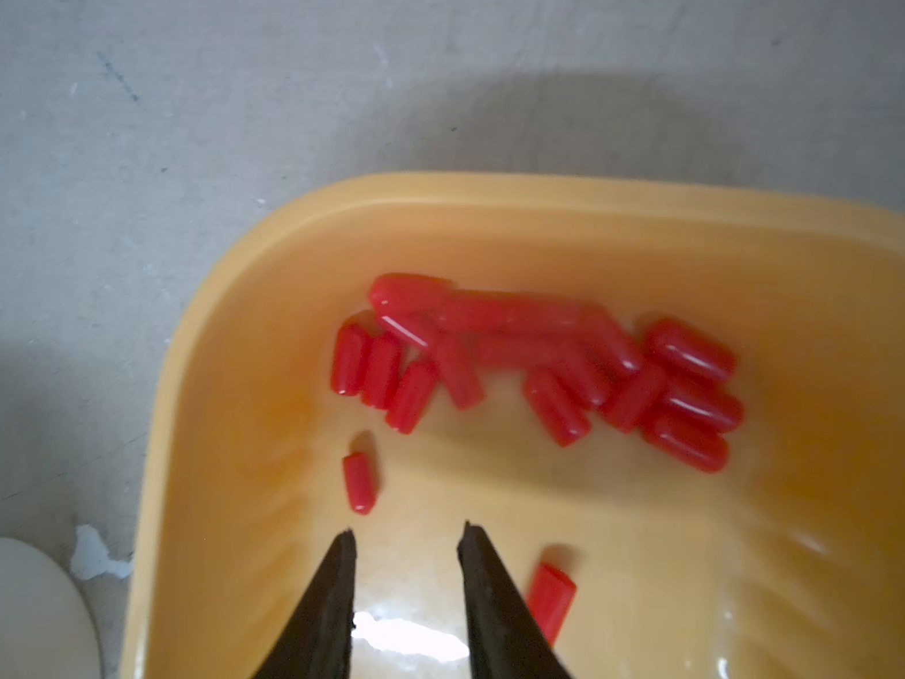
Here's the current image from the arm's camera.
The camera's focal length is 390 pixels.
| the yellow tray at pixel (783, 568) distance from fingertips (inches) | 4.1 |
